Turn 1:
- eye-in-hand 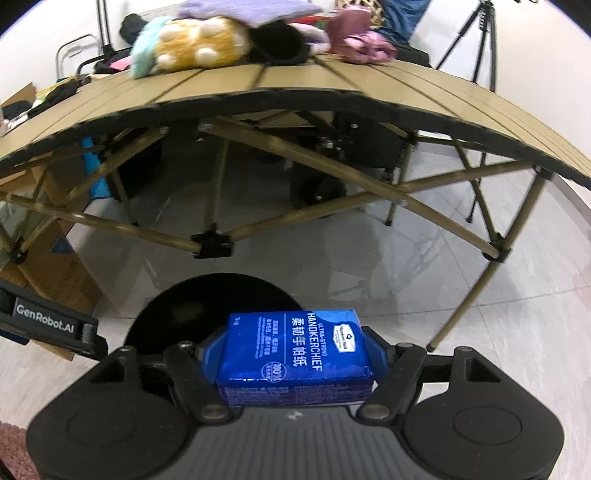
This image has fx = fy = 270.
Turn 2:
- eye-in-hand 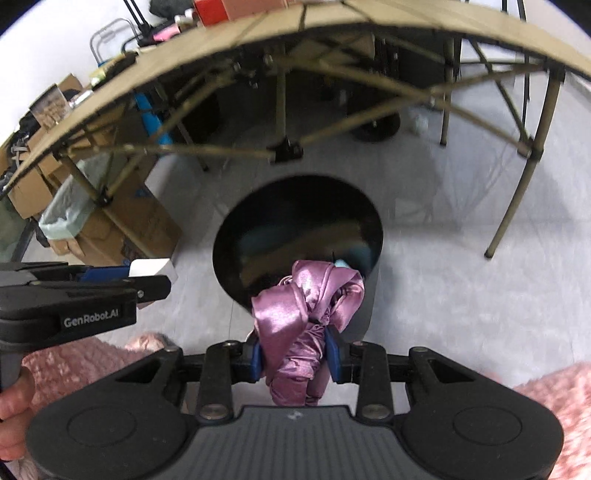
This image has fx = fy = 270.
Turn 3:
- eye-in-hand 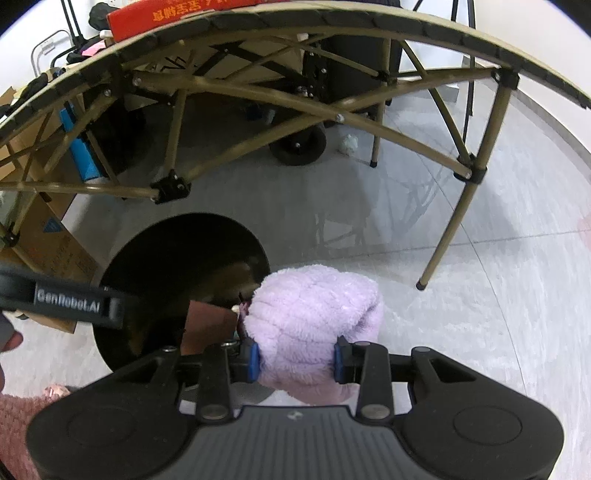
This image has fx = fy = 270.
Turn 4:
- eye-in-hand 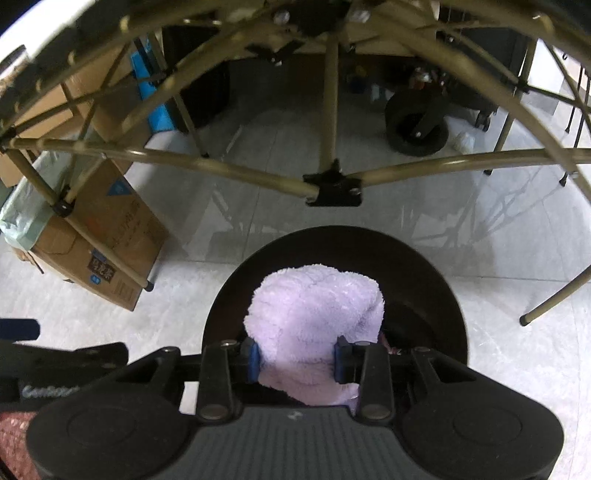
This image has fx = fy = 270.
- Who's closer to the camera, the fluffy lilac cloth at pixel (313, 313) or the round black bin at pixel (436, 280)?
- The fluffy lilac cloth.
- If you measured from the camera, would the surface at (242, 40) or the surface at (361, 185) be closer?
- The surface at (242, 40).
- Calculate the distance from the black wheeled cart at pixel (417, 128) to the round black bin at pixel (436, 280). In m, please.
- Roughly 0.522 meters.
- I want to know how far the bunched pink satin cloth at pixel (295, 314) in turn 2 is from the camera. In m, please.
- Roughly 0.117 meters.
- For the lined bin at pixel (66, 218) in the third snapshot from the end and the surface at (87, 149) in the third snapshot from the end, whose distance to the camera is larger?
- The lined bin at pixel (66, 218) in the third snapshot from the end.
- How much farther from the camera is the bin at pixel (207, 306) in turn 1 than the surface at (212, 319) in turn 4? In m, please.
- 0.131 meters.
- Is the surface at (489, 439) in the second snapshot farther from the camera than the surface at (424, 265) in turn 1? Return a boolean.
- False
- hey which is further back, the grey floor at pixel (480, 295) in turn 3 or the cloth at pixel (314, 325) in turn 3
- The grey floor.
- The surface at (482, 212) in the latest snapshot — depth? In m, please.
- Roughly 0.550 meters.
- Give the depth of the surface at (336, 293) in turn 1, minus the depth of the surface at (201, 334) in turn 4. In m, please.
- 0.147 meters.
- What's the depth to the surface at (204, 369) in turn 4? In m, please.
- Roughly 0.076 meters.
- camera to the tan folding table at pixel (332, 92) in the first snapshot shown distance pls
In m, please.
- Roughly 0.115 meters.
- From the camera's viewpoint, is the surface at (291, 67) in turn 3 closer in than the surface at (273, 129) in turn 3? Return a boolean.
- False
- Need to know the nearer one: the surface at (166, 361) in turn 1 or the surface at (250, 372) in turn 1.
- The surface at (166, 361) in turn 1.
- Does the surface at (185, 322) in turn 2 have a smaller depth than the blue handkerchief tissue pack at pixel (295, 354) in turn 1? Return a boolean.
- False
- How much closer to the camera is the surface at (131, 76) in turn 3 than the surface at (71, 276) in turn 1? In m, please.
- 0.317 meters.
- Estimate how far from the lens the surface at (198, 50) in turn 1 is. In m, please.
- Roughly 0.183 meters.
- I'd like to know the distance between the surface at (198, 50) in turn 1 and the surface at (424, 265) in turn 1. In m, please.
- Roughly 0.731 meters.
